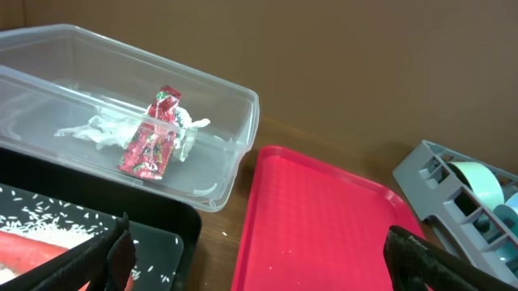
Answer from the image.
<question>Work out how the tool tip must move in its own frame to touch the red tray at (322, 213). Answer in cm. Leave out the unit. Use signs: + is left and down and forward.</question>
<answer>(-9.9, 20.1, 24.9)</answer>
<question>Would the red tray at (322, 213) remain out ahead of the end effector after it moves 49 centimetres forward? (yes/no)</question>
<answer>No.</answer>
